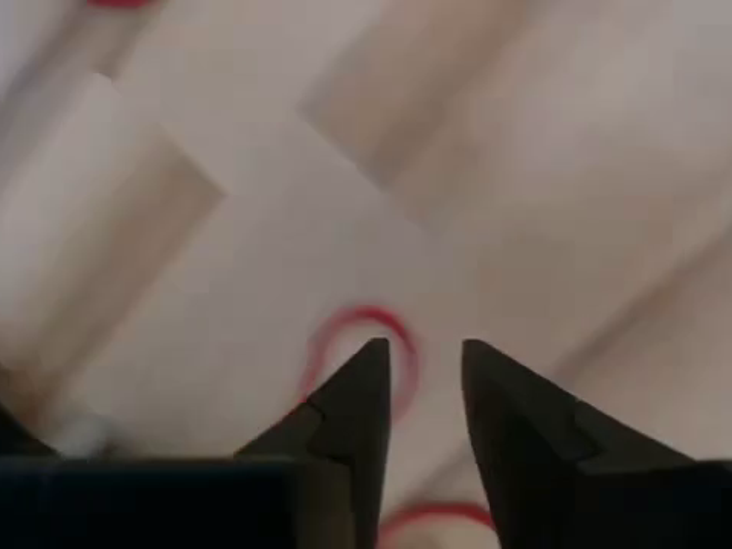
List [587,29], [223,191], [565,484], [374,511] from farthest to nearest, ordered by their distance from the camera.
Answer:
[223,191] > [587,29] > [374,511] > [565,484]

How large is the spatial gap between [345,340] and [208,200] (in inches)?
1.99

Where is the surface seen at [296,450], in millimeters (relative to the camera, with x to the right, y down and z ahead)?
(-9, 22, 61)

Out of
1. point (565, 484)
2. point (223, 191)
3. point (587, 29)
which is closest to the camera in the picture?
point (565, 484)

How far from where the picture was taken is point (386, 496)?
0.445 feet

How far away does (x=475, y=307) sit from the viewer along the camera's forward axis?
122mm

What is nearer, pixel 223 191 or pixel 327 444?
pixel 327 444

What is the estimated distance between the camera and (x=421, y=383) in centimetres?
12.8

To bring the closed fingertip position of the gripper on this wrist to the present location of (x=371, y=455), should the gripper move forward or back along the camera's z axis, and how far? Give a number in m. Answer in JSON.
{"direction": "back", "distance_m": 0.035}

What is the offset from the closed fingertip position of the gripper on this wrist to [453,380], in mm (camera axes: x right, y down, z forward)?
(9, 7, 17)

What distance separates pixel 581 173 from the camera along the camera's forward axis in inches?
4.40

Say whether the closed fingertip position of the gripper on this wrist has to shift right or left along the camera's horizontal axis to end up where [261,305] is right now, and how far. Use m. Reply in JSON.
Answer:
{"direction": "left", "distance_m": 0.042}

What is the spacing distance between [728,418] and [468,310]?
0.07 metres

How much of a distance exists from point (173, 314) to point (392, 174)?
0.07 metres

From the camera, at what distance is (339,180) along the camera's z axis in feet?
0.40

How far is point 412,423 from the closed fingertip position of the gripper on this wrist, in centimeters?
2.9

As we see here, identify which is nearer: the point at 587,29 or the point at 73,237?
the point at 587,29

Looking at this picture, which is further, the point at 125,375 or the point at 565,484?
the point at 125,375

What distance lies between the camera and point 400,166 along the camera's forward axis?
11.8 cm

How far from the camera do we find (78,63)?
5.00 inches

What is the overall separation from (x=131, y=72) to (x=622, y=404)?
148mm

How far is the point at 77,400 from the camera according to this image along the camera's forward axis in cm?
14.7

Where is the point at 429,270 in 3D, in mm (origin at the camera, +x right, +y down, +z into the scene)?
(16, -1, 122)

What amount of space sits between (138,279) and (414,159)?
8.1 centimetres

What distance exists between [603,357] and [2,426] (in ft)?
0.55

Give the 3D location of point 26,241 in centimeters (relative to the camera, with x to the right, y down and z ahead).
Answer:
(-9.4, -0.9, 13.9)

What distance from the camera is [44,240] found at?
13.8 centimetres
